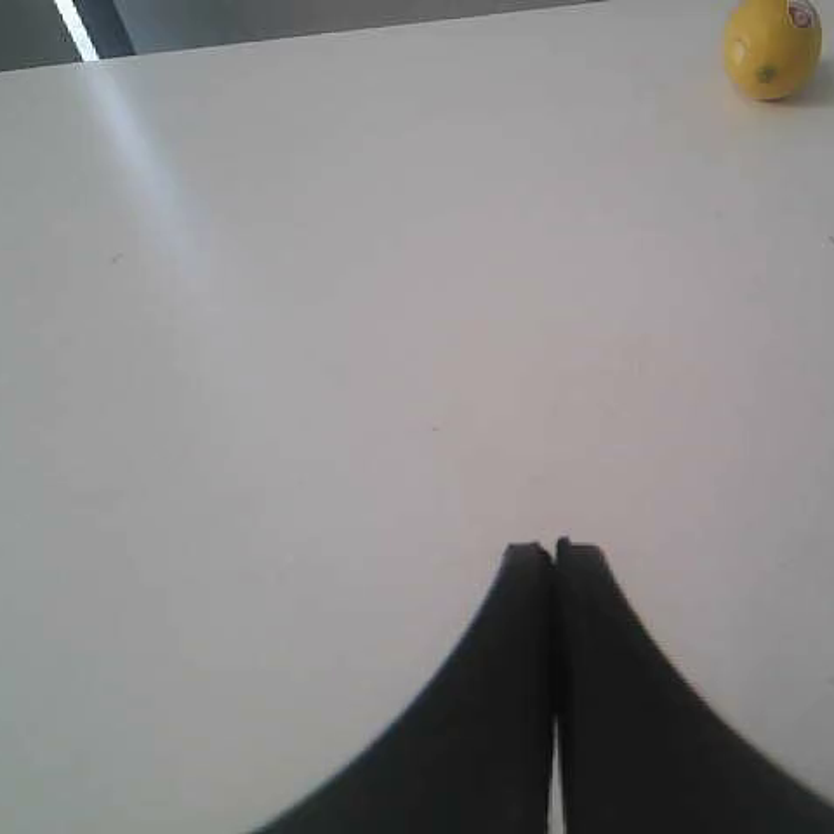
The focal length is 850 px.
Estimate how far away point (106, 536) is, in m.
0.31
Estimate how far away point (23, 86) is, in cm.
69.8
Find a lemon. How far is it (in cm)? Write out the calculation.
Pixel: (770, 47)
Endpoints: (723, 51), (820, 51)
Apparent size = 820 − 723 = 97 px
Physical size ≈ 5.3 cm
Distance = focal length × physical size ÷ apparent size = 850 × 5.3 ÷ 97 = 46.4 cm
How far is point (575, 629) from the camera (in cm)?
9.1
